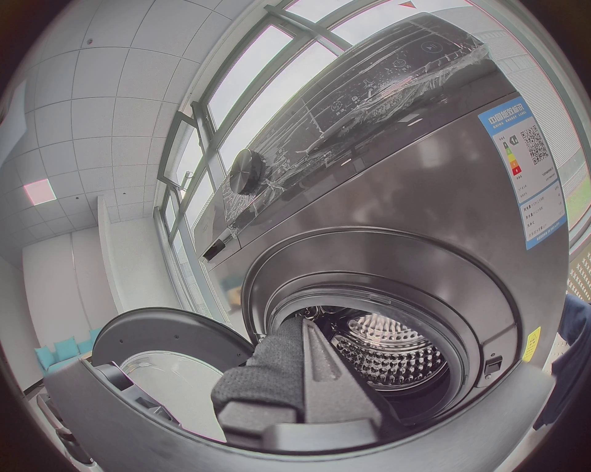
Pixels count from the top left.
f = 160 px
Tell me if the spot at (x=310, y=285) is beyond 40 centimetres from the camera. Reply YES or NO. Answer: NO
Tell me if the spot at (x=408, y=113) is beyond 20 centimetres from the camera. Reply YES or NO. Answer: NO
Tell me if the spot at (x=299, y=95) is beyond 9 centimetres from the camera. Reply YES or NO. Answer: YES
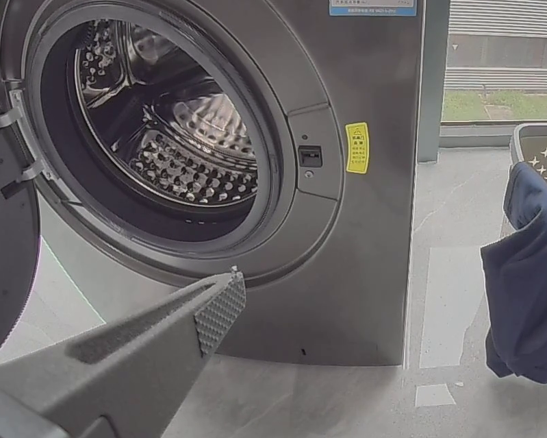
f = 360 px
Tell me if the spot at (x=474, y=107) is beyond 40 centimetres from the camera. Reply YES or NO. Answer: YES
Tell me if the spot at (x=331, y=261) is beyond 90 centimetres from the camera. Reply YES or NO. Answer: NO
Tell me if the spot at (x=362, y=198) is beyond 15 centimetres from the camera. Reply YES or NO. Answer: YES
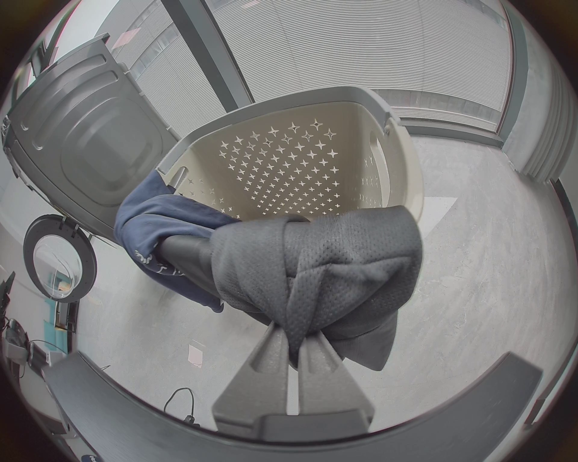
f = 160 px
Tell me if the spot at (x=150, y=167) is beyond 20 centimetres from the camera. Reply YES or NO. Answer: YES
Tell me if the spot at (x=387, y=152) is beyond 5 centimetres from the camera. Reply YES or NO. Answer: YES
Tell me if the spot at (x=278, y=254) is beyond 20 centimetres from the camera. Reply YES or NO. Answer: NO
